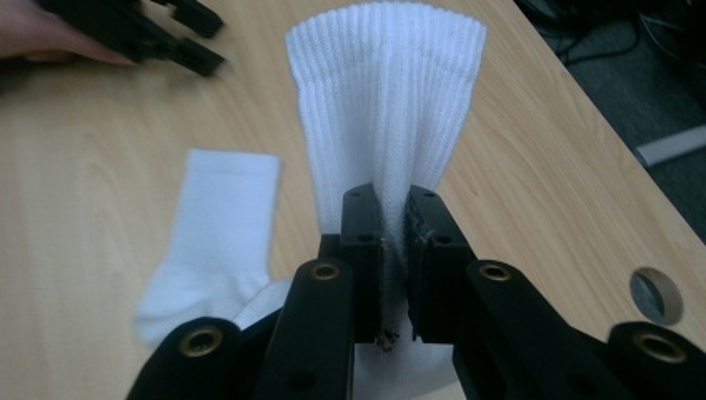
Work out whether the spot at 290,217 or the spot at 493,50 is the more distant one.
It's the spot at 493,50.
What's the z-distance of the spot at 54,299 from the camera?
About 235 millimetres.
Distance to the spot at 553,62 exceeds distance to the spot at 358,84 by how much?
The spot at 553,62 is 296 millimetres farther back.
